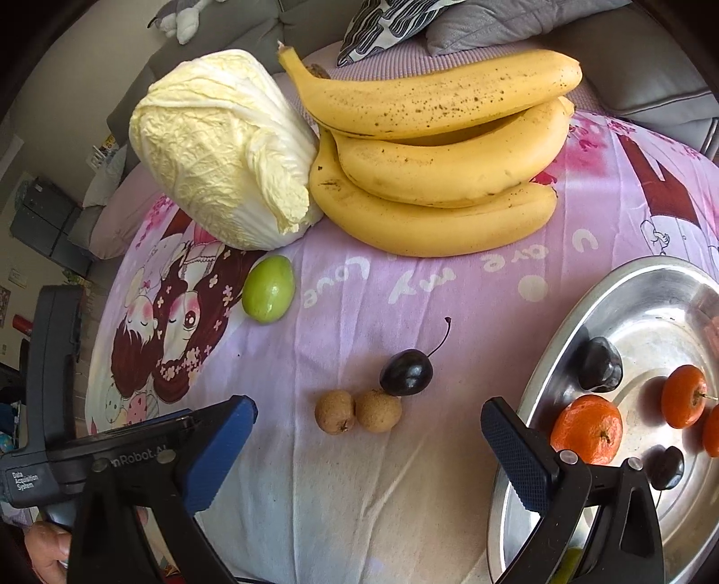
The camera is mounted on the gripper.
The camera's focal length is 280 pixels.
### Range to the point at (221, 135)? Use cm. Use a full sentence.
Looking through the camera, the point at (221, 135) is about 10.2 centimeters away.

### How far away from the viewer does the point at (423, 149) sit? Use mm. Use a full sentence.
The depth of the point at (423, 149) is 130 millimeters.

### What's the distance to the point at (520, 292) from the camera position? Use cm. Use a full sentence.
The distance between the lens and the point at (520, 292) is 14.5 centimeters.

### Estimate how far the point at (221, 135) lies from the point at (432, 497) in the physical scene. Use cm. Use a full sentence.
The point at (432, 497) and the point at (221, 135) sit about 22.1 centimeters from each other.

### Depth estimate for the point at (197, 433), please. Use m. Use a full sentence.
The camera is separated from the point at (197, 433) by 0.076 meters.

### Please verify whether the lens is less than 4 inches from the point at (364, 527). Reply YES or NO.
NO

